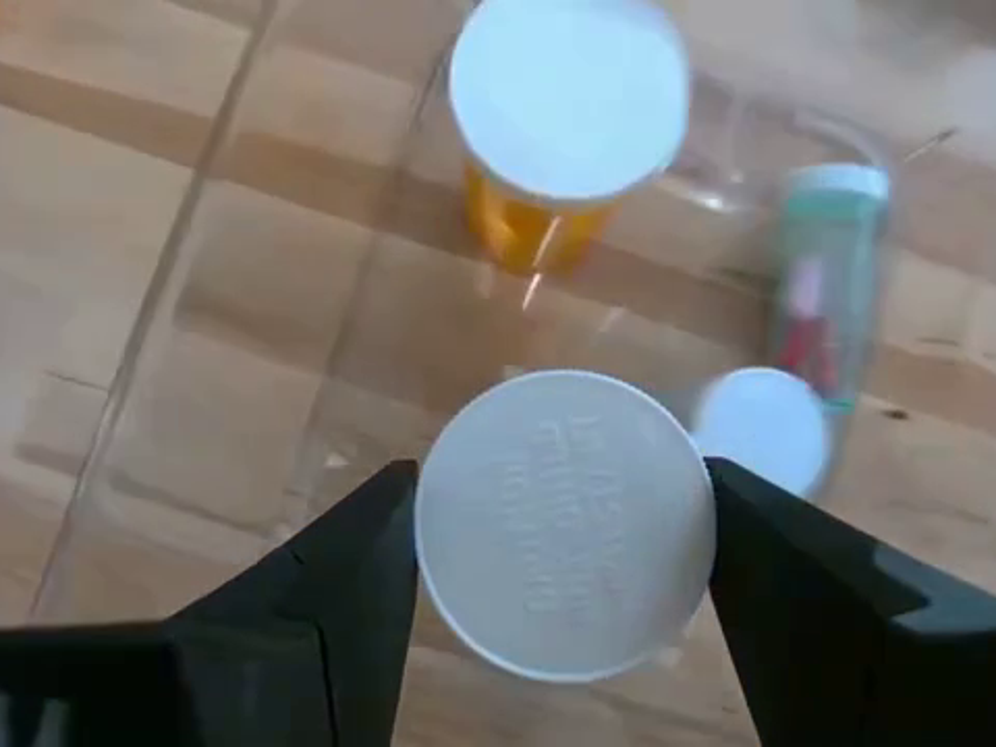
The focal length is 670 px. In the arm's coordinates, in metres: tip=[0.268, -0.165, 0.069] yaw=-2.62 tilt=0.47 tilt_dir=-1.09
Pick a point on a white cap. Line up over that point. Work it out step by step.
White cap: pixel (565, 507)
Spot straight below the gripper: (567, 486)
Error right in the picture ≈ -0.001 m
Error up in the picture ≈ -0.003 m
Picture right, in the arm's axes = (cos(yaw), sin(yaw)) = (cos(-2.62), sin(-2.62)) = (-0.867, -0.498)
Picture up, in the arm's axes = (-sin(yaw), cos(yaw)) = (0.498, -0.867)
Move = error right × picture right + error up × picture up = -0.001 × (-0.867, -0.498) + (-0.003) × (0.498, -0.867) = (-0.001, 0.003) m
New position = tip + move = (0.268, -0.165) + (-0.001, 0.003) = (0.267, -0.162) m
Length of the move = √((-0.001)² + 0.003²) = 0.003 m
Lined up already (within 0.02 m)? 0.003 < 0.02, so yes
